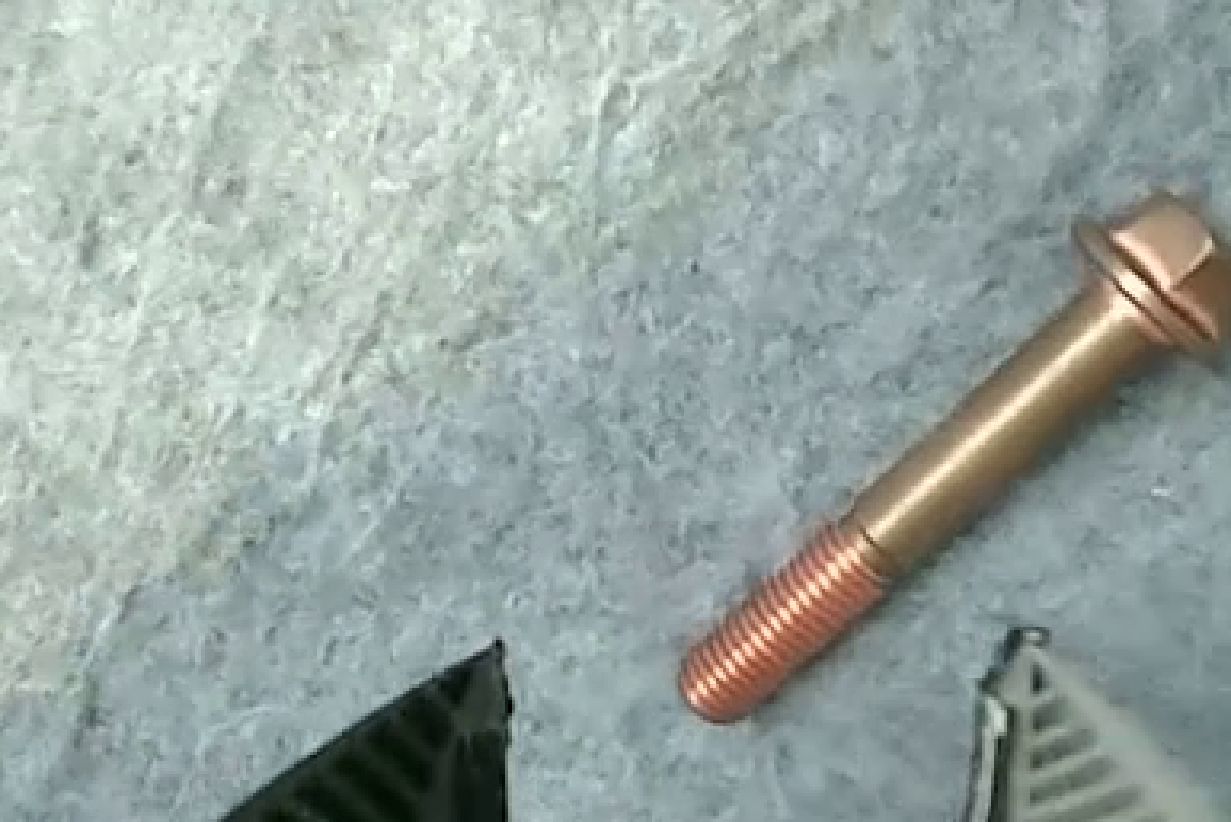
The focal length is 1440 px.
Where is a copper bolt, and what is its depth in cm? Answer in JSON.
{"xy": [1162, 289], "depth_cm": 13.8}
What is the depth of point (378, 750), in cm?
11.6
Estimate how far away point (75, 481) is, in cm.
17.1
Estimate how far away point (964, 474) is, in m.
0.15
